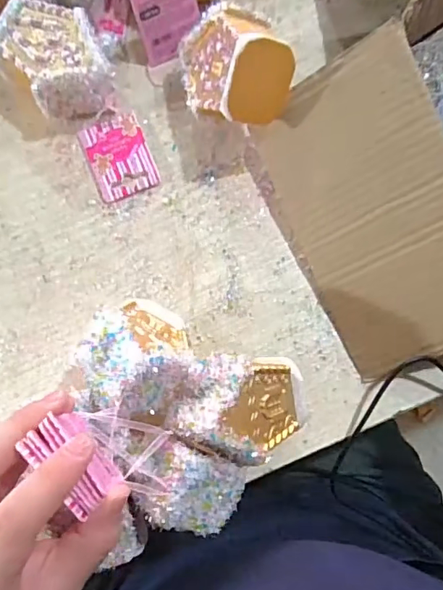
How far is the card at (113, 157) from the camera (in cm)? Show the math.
Opposite edges: (103, 113), (136, 195)
Actual size ~ 6.7 cm
Size in the image = sqrt((136 - 103)**2 + (195 - 113)**2) = 88 px
Focal length ~ 510 px
Distance = focal length * actual size / size in the image = 510 * 6.7 / 88 = 38.8 cm
